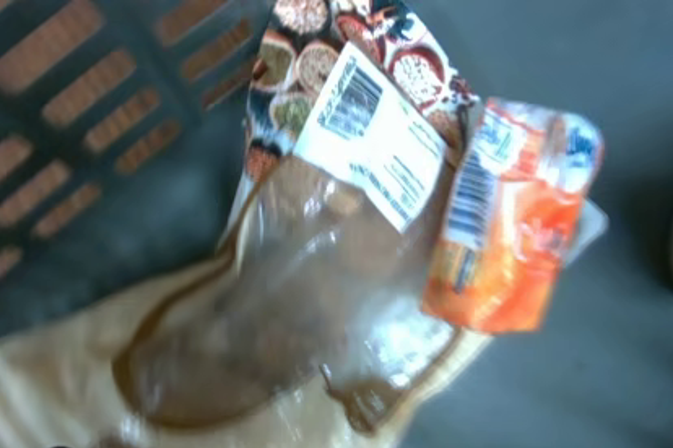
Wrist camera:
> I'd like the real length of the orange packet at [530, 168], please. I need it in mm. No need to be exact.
70 millimetres
